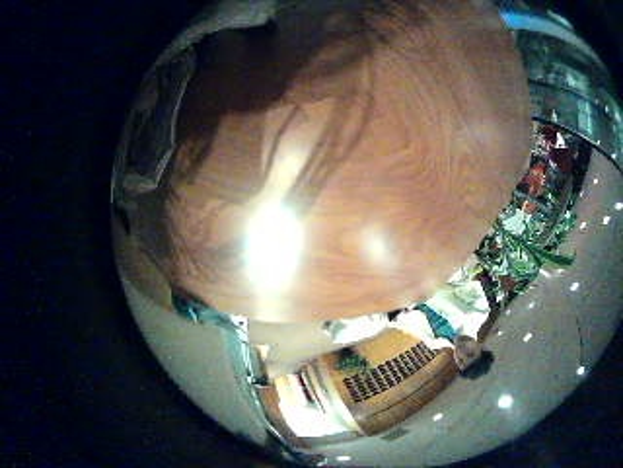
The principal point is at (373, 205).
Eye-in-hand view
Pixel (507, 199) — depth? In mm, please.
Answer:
322 mm
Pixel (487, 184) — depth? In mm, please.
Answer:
206 mm
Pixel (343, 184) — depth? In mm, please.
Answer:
97 mm
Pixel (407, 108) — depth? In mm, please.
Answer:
89 mm
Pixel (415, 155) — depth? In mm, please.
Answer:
111 mm
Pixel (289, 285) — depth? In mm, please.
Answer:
117 mm
